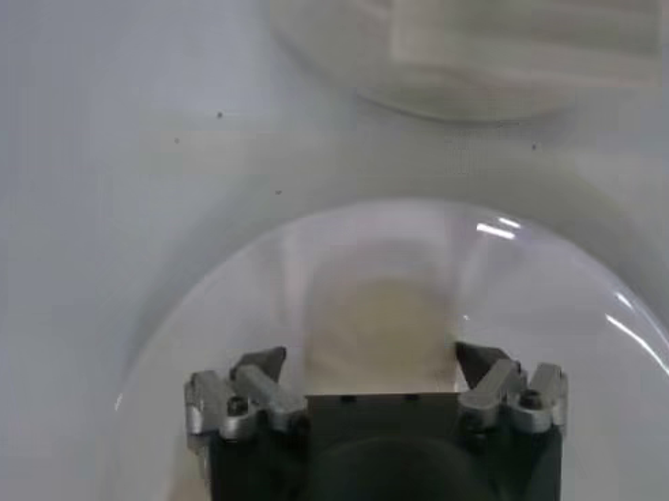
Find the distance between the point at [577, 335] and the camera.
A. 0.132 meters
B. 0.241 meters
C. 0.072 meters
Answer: B
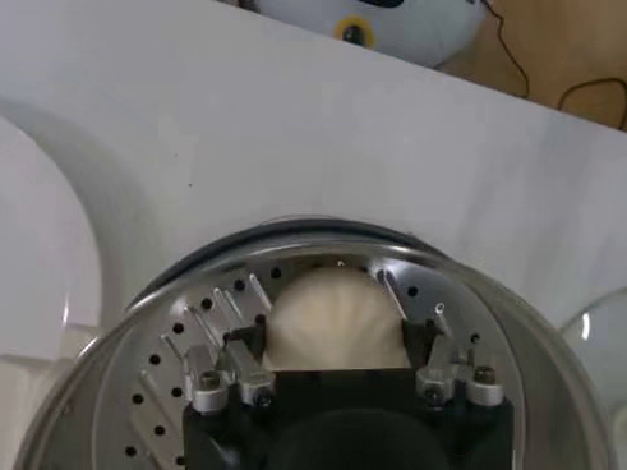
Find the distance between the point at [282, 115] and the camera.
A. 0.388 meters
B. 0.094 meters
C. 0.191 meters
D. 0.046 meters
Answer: A
